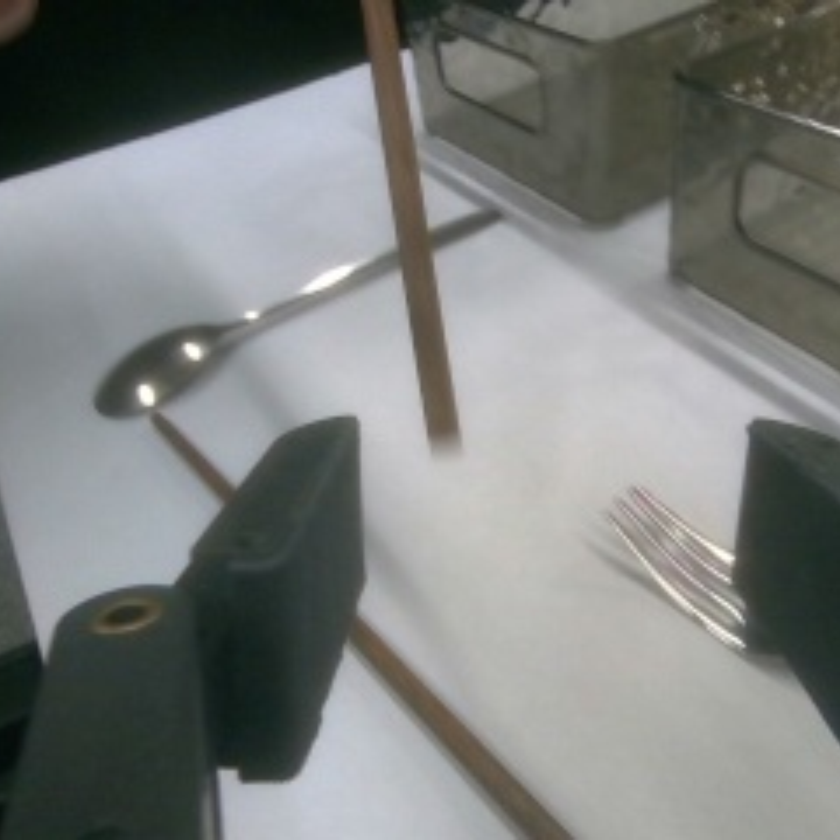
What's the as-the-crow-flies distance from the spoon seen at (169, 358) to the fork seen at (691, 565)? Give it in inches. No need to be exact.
8
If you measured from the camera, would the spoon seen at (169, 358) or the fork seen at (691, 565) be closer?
fork
